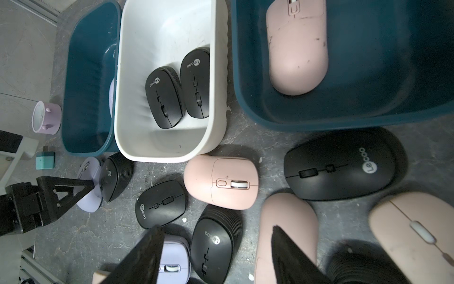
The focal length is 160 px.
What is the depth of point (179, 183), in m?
0.243
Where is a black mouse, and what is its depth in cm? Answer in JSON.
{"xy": [218, 230], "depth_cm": 18.8}
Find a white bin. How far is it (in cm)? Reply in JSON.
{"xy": [164, 28], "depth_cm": 28.0}
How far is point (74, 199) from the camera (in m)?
0.299
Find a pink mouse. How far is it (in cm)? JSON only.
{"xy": [221, 179], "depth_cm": 18.6}
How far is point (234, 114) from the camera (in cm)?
22.2
